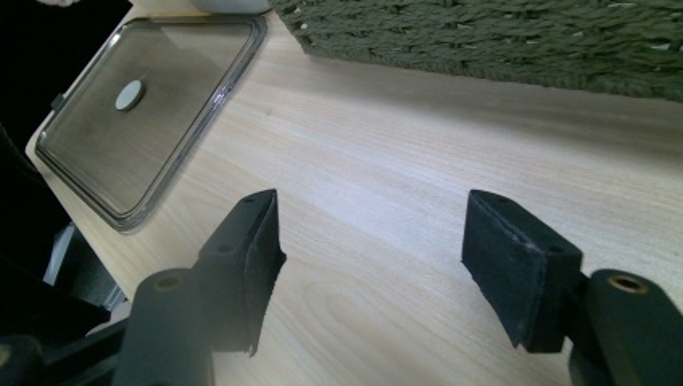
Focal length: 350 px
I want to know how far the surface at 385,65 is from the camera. The camera depth at the surface at 385,65 is 0.198 meters.
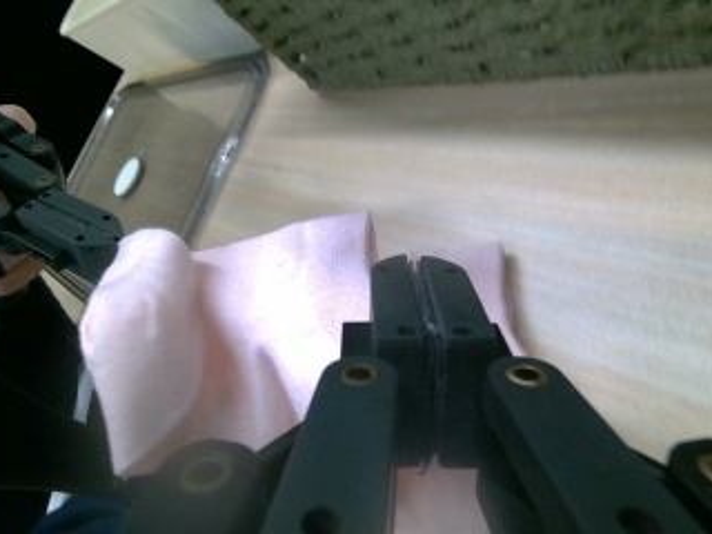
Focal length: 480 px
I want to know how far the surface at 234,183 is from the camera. The camera depth at the surface at 234,183 is 0.292 meters.
